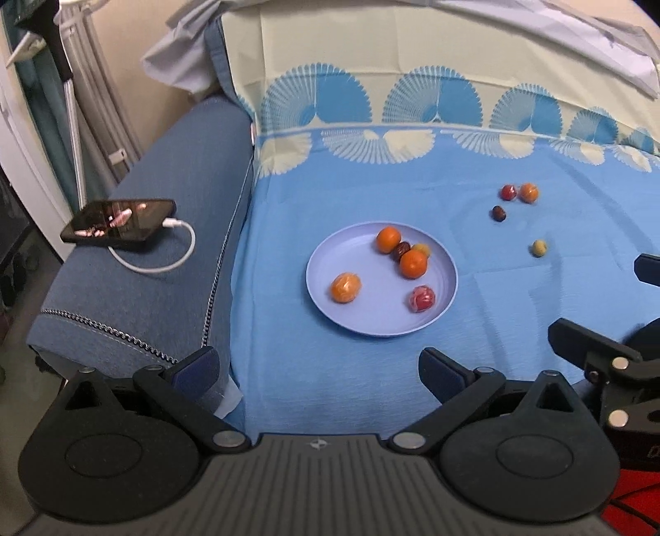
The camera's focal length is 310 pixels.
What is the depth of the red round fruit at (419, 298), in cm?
37.9
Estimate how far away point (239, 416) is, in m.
0.29
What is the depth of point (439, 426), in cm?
6.4
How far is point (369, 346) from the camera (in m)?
0.34
